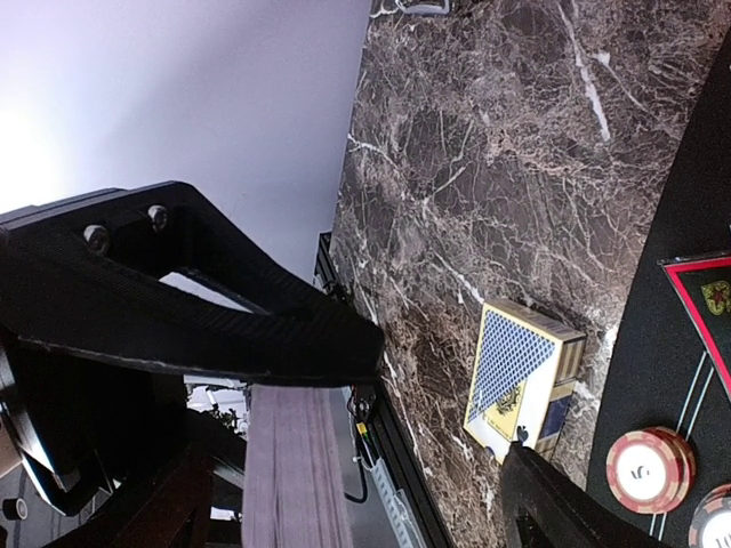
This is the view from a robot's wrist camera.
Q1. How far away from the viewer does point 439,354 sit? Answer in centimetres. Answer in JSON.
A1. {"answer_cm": 31.0}

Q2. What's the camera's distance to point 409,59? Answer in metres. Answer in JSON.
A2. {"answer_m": 0.326}

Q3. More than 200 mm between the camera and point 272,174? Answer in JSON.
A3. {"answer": true}

